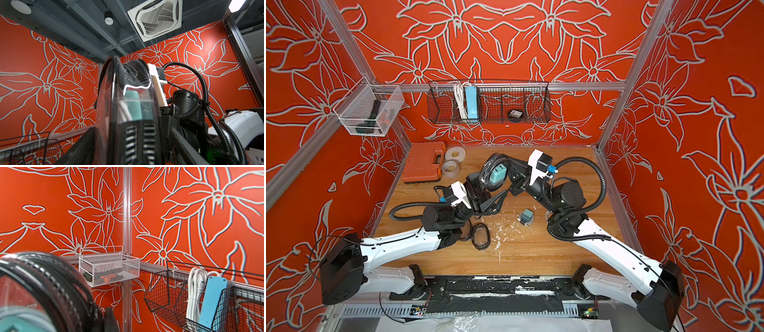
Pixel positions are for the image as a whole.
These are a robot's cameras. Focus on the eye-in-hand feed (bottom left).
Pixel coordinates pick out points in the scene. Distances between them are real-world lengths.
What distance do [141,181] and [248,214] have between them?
469mm

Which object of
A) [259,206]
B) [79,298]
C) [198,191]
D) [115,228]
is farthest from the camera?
[115,228]

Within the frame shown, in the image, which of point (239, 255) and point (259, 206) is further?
point (239, 255)

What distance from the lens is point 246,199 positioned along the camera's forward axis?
1.736 feet

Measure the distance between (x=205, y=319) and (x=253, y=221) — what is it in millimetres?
292

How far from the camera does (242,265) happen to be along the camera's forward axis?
564 mm

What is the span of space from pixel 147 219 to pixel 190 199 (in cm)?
23.0

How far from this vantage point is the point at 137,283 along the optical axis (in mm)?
924

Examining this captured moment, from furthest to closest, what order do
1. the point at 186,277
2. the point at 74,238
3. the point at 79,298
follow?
1. the point at 74,238
2. the point at 186,277
3. the point at 79,298

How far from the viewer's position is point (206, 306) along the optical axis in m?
0.533

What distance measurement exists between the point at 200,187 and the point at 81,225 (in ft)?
1.680

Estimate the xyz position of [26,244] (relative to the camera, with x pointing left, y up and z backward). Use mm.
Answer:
(418, 15, -590)

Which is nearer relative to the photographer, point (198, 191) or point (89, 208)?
point (198, 191)

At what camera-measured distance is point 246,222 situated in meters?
0.539

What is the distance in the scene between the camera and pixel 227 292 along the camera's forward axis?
532mm

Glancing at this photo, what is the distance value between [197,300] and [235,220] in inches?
10.08

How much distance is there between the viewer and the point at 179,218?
0.695 metres

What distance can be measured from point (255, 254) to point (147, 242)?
404mm

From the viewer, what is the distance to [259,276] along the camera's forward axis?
54.0 cm

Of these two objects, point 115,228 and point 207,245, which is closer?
point 207,245

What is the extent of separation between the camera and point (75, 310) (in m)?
0.083

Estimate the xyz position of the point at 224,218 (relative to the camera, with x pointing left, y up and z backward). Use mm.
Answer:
(-289, 99, -581)

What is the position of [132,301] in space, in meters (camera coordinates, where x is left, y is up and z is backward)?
(0.007, -0.260, -0.963)
